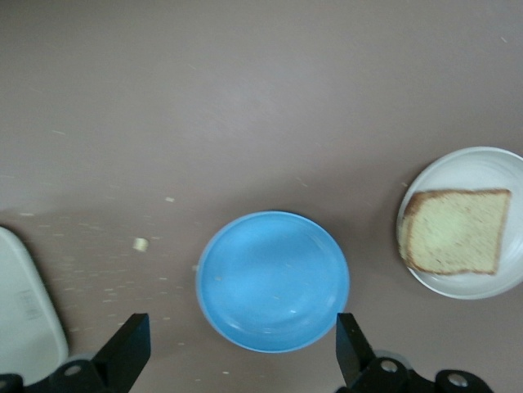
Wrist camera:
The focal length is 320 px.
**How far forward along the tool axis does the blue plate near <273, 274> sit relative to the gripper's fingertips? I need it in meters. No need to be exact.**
0.26 meters

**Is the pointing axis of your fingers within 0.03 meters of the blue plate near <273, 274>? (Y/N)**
N

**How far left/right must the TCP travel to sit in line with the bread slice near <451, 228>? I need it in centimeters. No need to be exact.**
25 centimeters right

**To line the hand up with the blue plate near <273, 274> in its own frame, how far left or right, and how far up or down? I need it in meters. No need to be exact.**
0.02 meters right / 0.06 meters down

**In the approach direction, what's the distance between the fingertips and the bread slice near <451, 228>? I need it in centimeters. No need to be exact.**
23 centimeters

